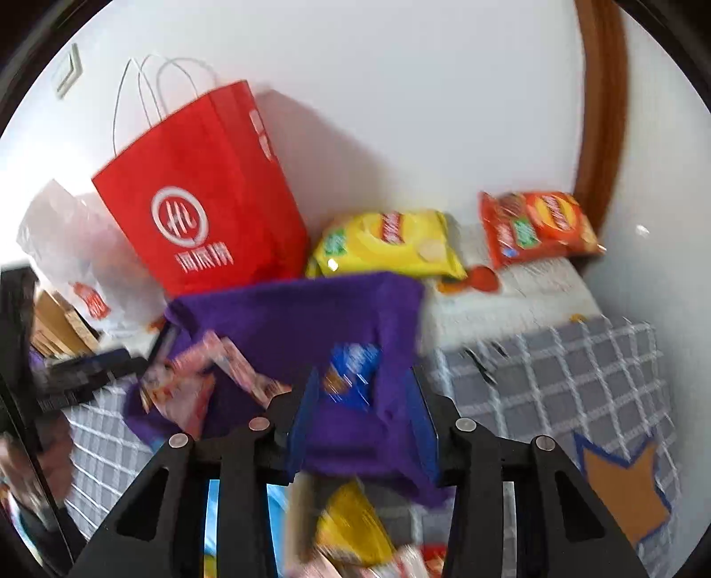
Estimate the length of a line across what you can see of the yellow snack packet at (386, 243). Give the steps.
Real span ≈ 16.2 cm
Edge pixels: (319, 243), (448, 244)
Span in pixels = √((448 - 319)² + (244 - 243)²) = 129 px
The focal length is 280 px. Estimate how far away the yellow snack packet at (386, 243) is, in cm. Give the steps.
Depth = focal length × real span / span in pixels = 280 × 16.2 / 129 = 35.2 cm
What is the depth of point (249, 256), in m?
0.305
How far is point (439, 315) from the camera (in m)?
0.289
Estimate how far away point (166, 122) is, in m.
0.170
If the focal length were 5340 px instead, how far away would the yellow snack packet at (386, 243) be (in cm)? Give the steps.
Depth = focal length × real span / span in pixels = 5340 × 16.2 / 129 = 670.6 cm
